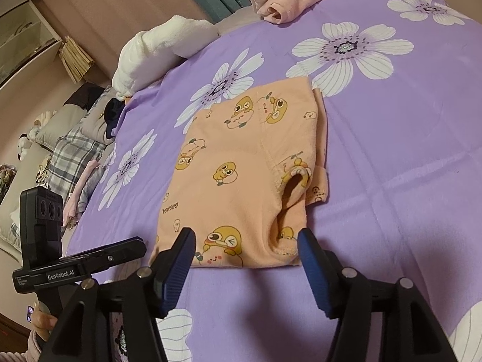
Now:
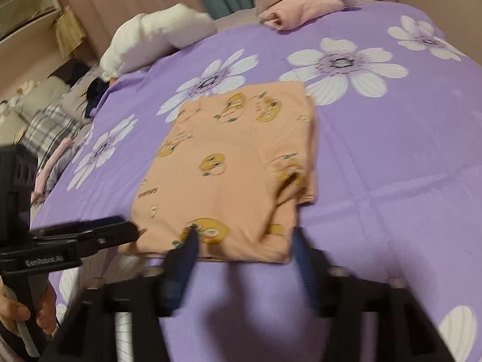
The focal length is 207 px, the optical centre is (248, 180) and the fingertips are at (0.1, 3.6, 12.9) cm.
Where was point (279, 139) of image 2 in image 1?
[286, 140]
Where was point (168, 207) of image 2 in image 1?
[189, 220]
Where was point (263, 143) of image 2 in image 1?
[271, 145]
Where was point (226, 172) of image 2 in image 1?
[238, 179]
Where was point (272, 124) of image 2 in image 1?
[279, 124]
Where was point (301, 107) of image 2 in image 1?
[307, 103]
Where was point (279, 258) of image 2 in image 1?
[293, 260]
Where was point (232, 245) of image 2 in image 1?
[248, 251]
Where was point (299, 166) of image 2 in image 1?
[303, 166]
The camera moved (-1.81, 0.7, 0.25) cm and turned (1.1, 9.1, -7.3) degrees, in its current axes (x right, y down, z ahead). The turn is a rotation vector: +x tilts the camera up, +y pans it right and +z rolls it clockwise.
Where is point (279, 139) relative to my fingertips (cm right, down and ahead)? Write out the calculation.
Same point in image 1: (286, 140)
Lens distortion: small
Without the rotation = (286, 140) rotated by (-1.1, -9.1, 7.3) degrees = (257, 148)
Parallax in x = 257 - 279 = -22 px
Pixels from centre = 257 - 248 = 9 px
Depth = (focal length * move right - pixels from centre * move ahead) / parallax = (207 * (-1.81) - 9 * 0.25) / (-22) = (-374.67 - 2.25) / (-22) = -376.92 / (-22) = 17.1 cm
Right of the camera = (x - centre x) * depth / focal length = (279 - 248) * 17.1 / 207 = 2.6 cm
Down from the camera = (y - centre y) * depth / focal length = (139 - 180) * 17.1 / 207 = -3.4 cm
From the fingertips = (right, down, depth) - fingertips = (2.6, -3.4, 17.1) - (0.1, 3.6, 12.9) = (2.5, -7.0, 4.2) cm
Between the fingers? no
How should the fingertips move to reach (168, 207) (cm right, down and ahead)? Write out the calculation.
Same point in image 1: (189, 220)
Lens distortion: small
Without the rotation = (189, 220) rotated by (-1.1, -9.1, 7.3) degrees = (146, 216)
Parallax in x = 146 - 168 = -22 px
Pixels from centre = 146 - 248 = -102 px
Depth = (focal length * move right - pixels from centre * move ahead) / parallax = (207 * (-1.81) - (-102) * 0.25) / (-22) = (-374.67 - (-25.5)) / (-22) = -349.17 / (-22) = 15.9 cm
Right of the camera ≈ -6.5 cm
Down from the camera ≈ 2.2 cm
From the fingertips = (right, down, depth) - fingertips = (-6.5, 2.2, 15.9) - (0.1, 3.6, 12.9) = (-6.6, -1.4, 3.0) cm
Between the fingers? no
